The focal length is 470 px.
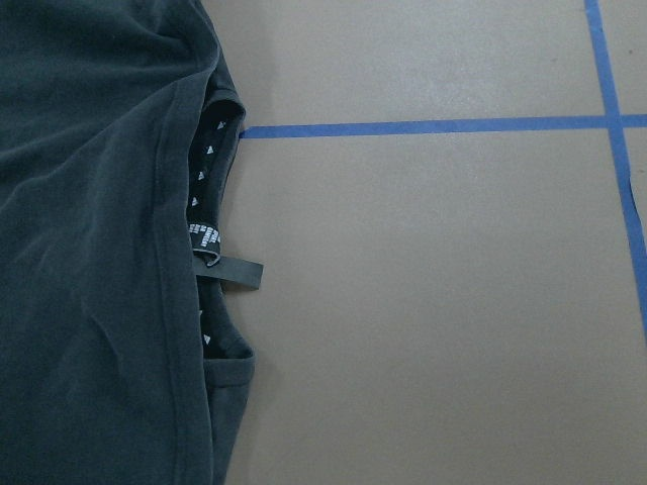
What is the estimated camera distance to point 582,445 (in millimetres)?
265

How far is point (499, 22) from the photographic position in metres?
0.354

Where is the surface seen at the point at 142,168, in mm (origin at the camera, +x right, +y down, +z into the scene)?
(-123, -49, 315)

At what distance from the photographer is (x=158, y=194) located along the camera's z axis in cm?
31.4

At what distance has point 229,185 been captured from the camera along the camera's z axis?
0.332 metres

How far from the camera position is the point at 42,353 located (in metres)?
0.297

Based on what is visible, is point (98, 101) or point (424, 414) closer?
point (424, 414)

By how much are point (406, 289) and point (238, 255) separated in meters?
0.115

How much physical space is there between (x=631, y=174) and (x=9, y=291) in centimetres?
42.3

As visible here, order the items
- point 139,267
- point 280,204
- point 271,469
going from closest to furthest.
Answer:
point 271,469 < point 139,267 < point 280,204

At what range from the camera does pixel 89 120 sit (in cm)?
34.5

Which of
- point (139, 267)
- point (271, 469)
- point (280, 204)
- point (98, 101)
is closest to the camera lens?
point (271, 469)

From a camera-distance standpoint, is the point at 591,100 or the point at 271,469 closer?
the point at 271,469

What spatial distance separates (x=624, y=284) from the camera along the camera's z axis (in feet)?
0.950

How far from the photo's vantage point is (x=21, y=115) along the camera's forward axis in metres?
0.354

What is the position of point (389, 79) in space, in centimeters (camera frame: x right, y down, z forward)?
(4.8, -12.0, 34.7)

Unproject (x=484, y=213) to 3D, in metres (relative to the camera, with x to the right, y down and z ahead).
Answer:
(0.106, -0.018, 0.310)

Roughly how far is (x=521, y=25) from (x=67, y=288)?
37.3 centimetres

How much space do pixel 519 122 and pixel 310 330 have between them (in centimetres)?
20.4

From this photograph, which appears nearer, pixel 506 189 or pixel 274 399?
pixel 274 399

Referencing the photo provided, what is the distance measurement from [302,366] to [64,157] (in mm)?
226

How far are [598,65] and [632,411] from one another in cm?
23.7

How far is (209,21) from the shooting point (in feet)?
1.166
